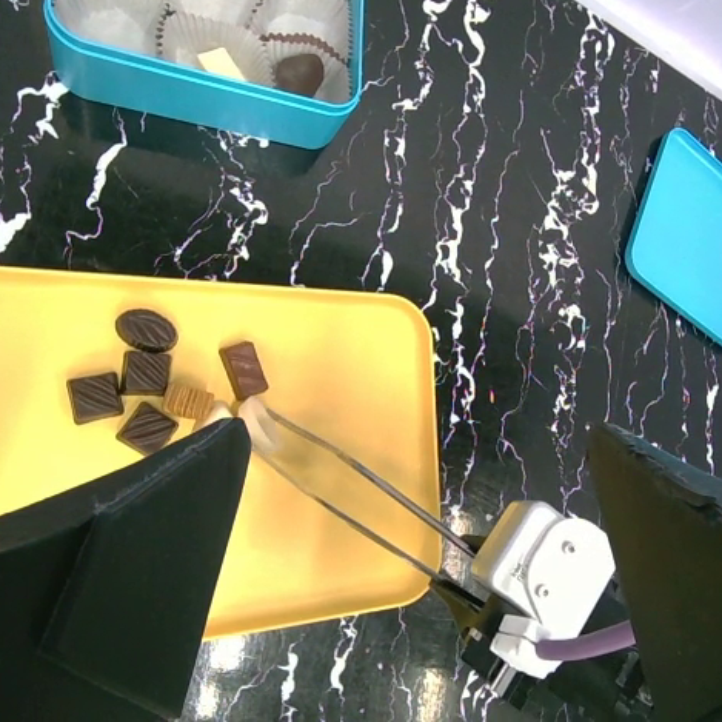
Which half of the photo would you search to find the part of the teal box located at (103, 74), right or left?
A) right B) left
B
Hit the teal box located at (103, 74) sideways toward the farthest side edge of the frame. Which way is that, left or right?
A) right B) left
A
